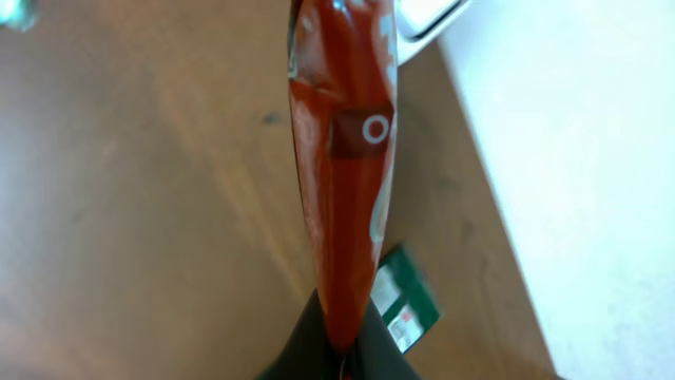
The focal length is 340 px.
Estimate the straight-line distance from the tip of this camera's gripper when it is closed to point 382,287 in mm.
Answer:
359

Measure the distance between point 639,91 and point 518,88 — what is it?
118 mm

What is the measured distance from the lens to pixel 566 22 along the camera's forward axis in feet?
1.118

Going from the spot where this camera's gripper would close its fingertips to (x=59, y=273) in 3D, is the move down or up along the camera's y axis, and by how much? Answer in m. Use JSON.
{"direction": "down", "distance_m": 0.035}

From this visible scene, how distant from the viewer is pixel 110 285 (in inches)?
11.61

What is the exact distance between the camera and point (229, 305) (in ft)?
1.145

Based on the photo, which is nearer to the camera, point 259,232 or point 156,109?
point 156,109

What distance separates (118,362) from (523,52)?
0.523 m

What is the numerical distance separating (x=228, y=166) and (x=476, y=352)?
505 millimetres

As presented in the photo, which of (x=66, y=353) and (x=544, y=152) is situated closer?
(x=66, y=353)

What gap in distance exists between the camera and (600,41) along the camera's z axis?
0.328m

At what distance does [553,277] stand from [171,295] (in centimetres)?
56.7

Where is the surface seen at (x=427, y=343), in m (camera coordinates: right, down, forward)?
(0.138, 0.229, 0.504)

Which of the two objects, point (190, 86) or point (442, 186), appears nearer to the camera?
point (190, 86)

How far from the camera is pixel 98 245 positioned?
0.288 meters

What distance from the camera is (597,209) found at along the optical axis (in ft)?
1.412

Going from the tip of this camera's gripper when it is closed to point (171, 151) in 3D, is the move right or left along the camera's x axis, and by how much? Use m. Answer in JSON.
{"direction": "left", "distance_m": 0.148}

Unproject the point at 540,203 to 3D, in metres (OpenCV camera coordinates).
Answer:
(0.299, 0.021, 0.493)

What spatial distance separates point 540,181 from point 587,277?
173mm

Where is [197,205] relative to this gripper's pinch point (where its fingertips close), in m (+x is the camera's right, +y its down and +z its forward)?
(-0.130, -0.019, 0.230)

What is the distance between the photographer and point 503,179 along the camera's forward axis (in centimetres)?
52.0

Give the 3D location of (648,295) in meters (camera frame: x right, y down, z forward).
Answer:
(0.413, 0.140, 0.446)

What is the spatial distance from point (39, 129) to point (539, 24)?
474 mm

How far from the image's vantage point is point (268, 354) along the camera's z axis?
0.376 m

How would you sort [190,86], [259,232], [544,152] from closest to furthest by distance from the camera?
1. [190,86]
2. [259,232]
3. [544,152]

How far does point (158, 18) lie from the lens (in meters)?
0.294

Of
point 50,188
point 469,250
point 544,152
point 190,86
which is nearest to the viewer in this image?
point 50,188
